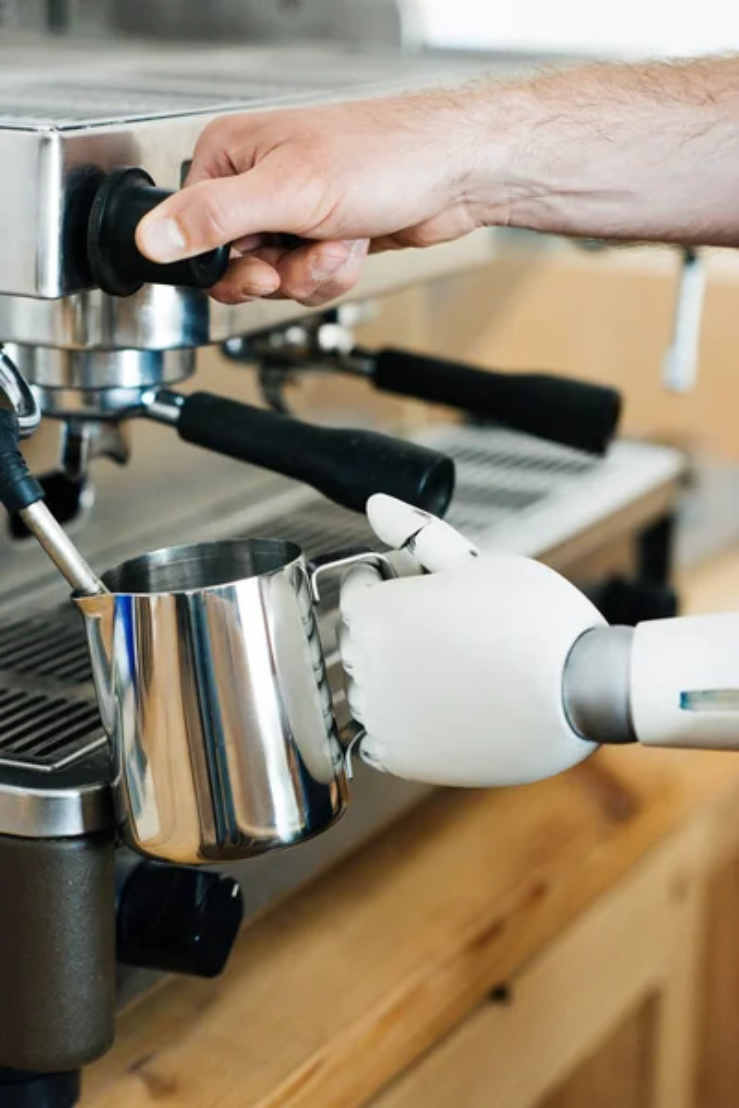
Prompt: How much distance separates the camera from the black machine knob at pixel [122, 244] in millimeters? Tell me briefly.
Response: It's roughly 959 mm from the lens.

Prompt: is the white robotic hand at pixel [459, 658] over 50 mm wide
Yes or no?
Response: yes

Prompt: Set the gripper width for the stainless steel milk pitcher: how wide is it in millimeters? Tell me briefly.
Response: Approximately 83 mm.

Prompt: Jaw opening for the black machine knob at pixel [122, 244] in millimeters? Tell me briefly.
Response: That'd be about 54 mm.

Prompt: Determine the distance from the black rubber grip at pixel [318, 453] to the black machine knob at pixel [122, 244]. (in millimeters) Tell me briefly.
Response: 144 mm or so.

